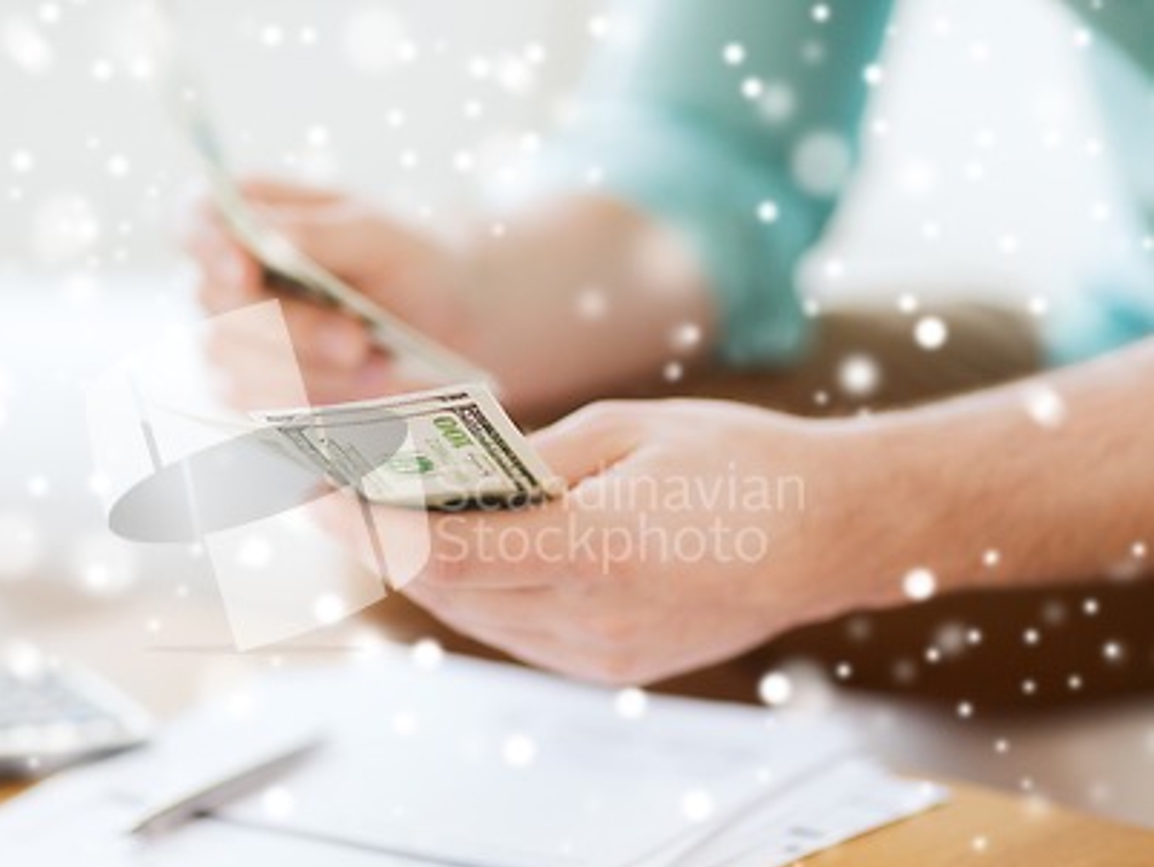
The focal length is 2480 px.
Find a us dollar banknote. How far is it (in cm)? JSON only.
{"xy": [420, 449], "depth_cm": 68.3}
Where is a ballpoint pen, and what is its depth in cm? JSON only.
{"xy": [225, 790], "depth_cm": 74.1}
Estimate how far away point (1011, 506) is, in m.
0.798
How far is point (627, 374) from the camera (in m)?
1.040
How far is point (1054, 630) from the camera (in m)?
0.901
